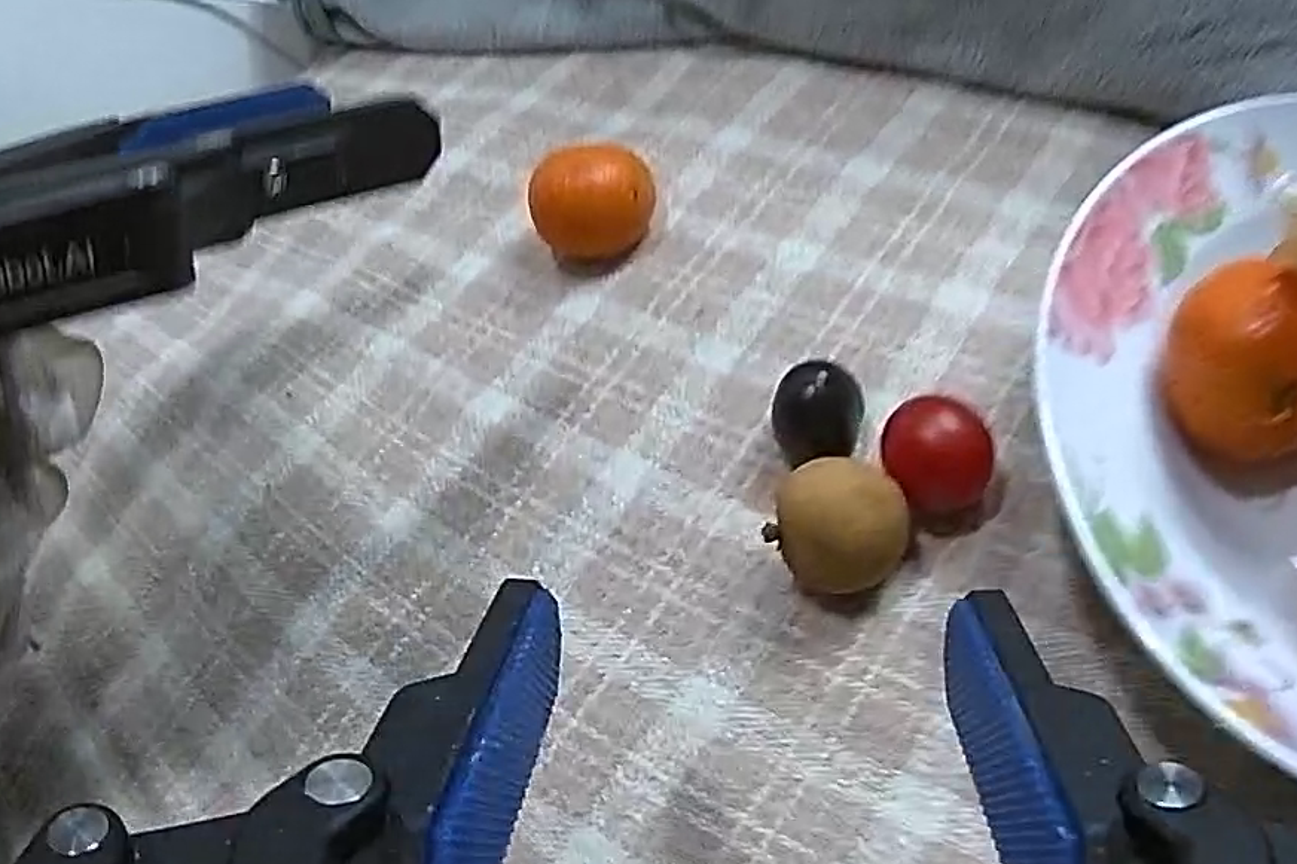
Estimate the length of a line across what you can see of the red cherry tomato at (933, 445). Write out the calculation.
Physical size ≈ 2.5 cm
Edges: (904, 403), (976, 505)
Apparent size = √((976 - 904)² + (505 - 403)²) = 125 px
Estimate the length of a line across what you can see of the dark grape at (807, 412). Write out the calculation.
Physical size ≈ 2.0 cm
Edges: (771, 412), (863, 412)
Apparent size = 863 - 771 = 92 px
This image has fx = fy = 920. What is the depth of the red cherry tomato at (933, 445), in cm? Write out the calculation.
Distance from the camera = focal length × physical size / apparent size = 920 × 2.5 / 125 = 18.4 cm
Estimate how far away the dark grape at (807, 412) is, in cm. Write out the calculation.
Distance from the camera = focal length × physical size / apparent size = 920 × 2.0 / 92 = 20.0 cm
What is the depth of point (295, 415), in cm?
25.4
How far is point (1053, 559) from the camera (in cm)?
17.8
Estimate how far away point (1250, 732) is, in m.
0.116
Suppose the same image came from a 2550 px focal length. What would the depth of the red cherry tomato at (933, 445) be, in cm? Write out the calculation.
Distance from the camera = focal length × physical size / apparent size = 2550 × 2.5 / 125 = 51.0 cm
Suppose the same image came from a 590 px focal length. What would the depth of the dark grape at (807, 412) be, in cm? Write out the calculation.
Distance from the camera = focal length × physical size / apparent size = 590 × 2.0 / 92 = 12.8 cm
